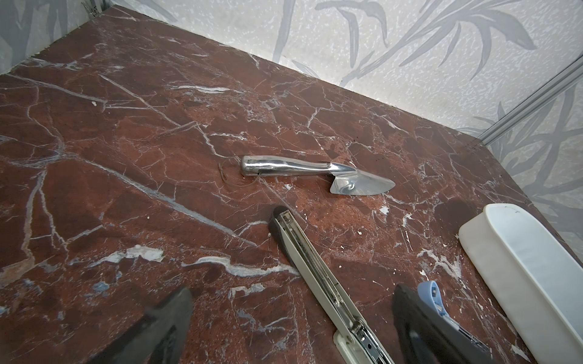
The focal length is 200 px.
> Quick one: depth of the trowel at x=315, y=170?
30.9cm
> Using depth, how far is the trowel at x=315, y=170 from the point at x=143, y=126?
24.6cm
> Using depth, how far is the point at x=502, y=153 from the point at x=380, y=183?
69.2cm
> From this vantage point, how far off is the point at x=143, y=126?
27.9cm
